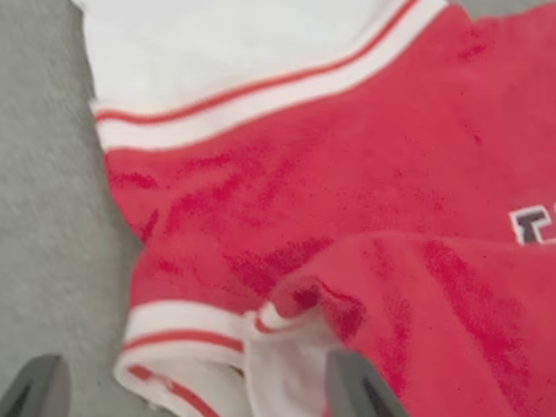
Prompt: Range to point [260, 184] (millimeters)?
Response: 231

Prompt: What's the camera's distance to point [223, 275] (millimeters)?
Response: 204

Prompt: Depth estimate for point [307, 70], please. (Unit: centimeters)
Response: 26.7

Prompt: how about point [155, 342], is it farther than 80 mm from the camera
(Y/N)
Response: Y

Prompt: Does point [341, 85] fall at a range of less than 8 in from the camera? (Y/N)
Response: N

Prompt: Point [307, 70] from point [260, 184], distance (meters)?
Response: 0.062

